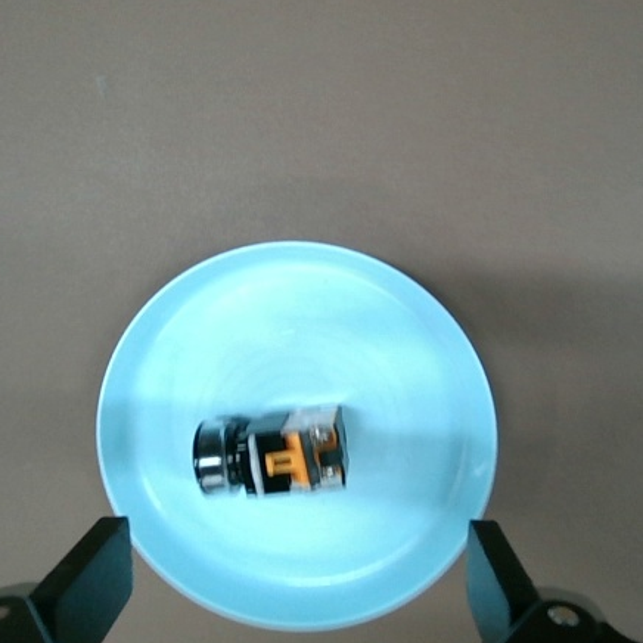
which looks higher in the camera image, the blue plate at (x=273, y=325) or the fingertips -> The blue plate at (x=273, y=325).
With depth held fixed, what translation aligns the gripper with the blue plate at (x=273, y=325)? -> Left: 1.9 cm; up: 5.7 cm.
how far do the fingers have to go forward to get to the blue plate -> Around 11.2 cm.
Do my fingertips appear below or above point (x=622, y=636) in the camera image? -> Above.
